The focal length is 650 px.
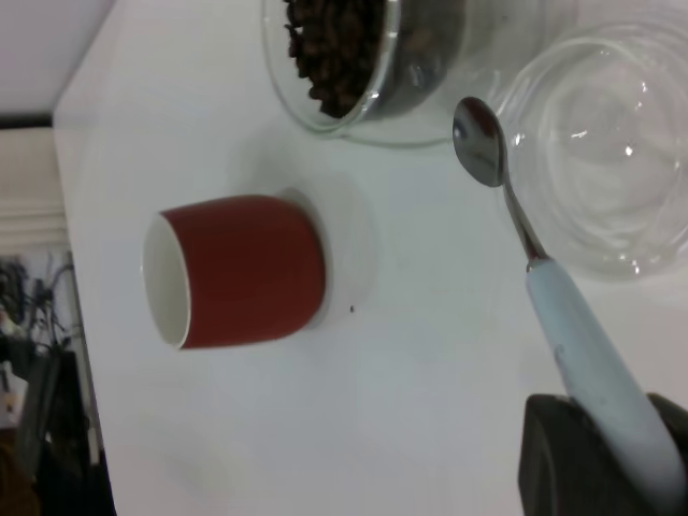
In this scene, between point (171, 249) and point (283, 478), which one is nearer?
point (171, 249)

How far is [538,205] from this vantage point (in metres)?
0.26

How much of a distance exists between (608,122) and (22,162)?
0.90 metres

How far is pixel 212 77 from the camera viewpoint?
49.3 centimetres

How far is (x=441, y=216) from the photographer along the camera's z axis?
31.0 cm

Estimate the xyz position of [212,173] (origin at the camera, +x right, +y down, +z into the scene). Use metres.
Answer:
(-0.099, -0.072, 0.514)

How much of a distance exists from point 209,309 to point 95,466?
4.087 feet

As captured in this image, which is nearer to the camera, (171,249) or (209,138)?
(171,249)

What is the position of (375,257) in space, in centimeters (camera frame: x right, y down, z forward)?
(2.0, -0.4, 35.5)

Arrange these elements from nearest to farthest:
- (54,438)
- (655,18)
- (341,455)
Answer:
(655,18), (341,455), (54,438)

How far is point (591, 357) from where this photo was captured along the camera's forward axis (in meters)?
0.12

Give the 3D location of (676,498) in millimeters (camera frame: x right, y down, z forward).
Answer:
(55, 38, 108)

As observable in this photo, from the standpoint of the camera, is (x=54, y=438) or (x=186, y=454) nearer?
(x=186, y=454)

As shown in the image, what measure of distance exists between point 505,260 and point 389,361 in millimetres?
104

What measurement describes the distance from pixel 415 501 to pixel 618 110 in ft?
0.75

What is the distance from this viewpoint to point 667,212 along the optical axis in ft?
0.73

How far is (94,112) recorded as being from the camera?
75.8cm

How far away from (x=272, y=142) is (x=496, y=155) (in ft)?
0.85

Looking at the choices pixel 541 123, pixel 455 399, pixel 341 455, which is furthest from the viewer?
pixel 341 455

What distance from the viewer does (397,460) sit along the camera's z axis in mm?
366

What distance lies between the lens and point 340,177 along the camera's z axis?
1.223 feet

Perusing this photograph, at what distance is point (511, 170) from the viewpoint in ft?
0.89

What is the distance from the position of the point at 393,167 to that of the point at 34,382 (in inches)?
57.38
